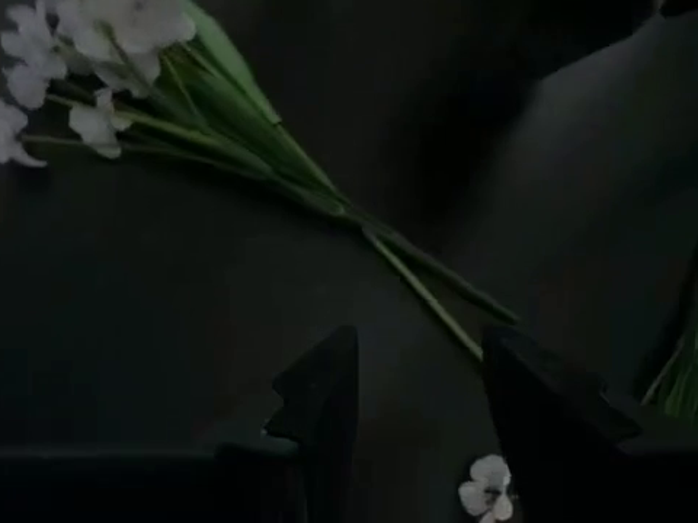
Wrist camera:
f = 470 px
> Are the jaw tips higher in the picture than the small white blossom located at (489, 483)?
yes
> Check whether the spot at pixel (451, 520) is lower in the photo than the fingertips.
yes
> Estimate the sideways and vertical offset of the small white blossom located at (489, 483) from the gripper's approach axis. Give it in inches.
right by 1.8 inches / down by 5.1 inches
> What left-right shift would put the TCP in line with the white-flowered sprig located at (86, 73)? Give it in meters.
left by 0.172 meters
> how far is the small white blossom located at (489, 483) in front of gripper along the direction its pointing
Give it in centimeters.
8.9 centimeters
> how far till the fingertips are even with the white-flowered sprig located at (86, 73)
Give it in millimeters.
180 millimeters
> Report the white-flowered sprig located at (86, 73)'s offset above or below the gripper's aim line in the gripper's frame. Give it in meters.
up by 0.067 meters
